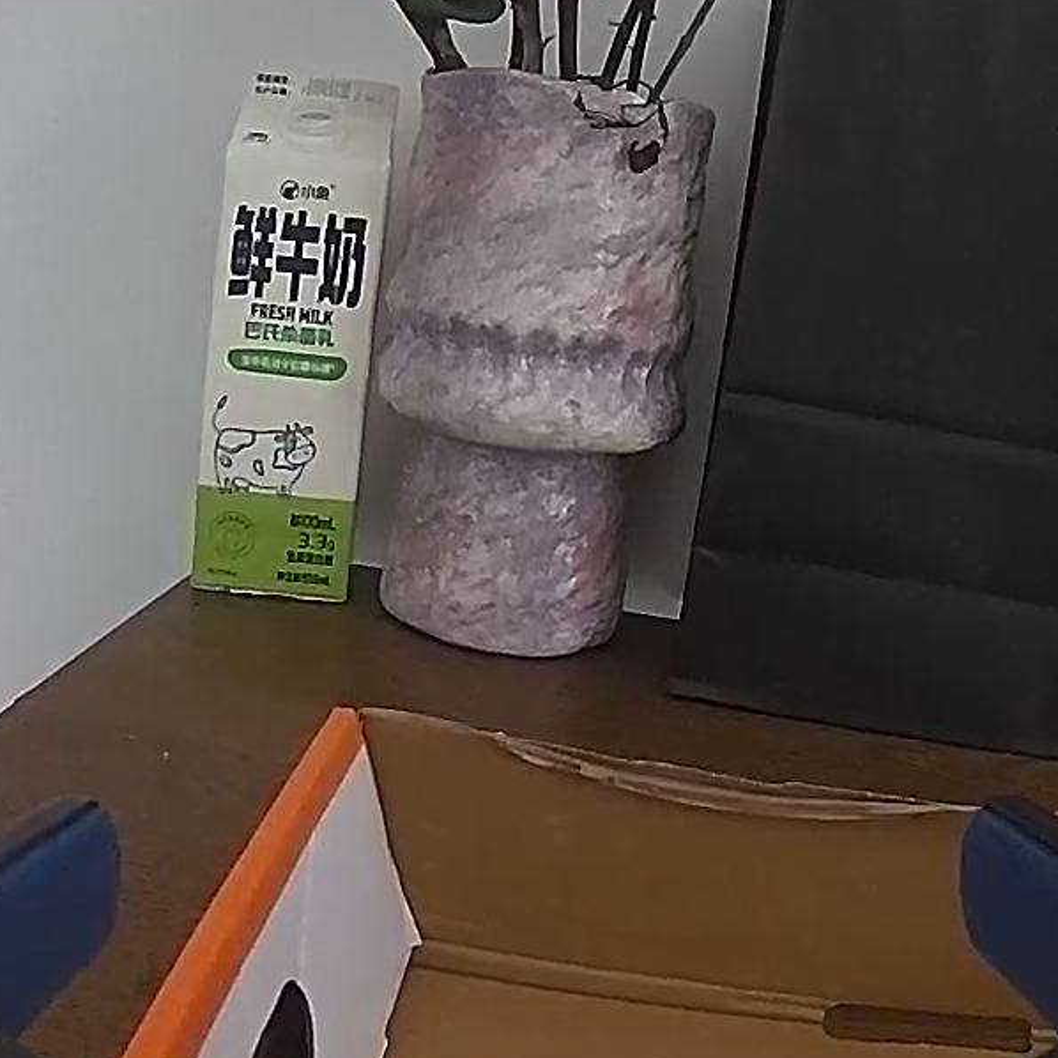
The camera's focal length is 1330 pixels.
The segment joining the mottled purple vase @ [538, 292] and the fresh-milk carton @ [312, 149] has a length of 0.125 m.
The span of the fresh-milk carton @ [312, 149] along its longest direction is 0.231 m.
The physical width of the fresh-milk carton @ [312, 149] comes out to 0.070 m.
Measured across, the mottled purple vase @ [538, 292] comes to 0.127 m.
The object referred to as the mottled purple vase @ [538, 292] is roughly 0.240 m long.
The distance between the camera and the mottled purple vase @ [538, 292] comes out to 0.516 m.
Relative to the camera, the fresh-milk carton @ [312, 149] sits at a depth of 0.551 m.
